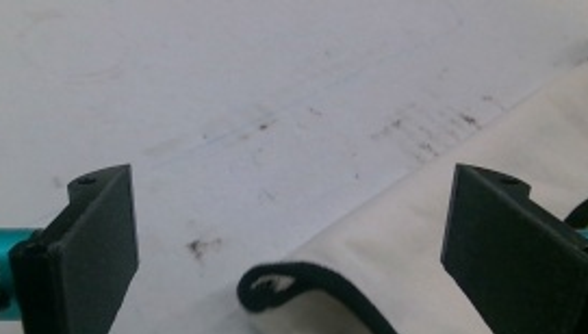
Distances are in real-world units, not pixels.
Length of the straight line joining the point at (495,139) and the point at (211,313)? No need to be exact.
approx. 0.19m
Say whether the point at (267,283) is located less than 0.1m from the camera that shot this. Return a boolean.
false
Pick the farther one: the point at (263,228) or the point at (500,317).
the point at (263,228)
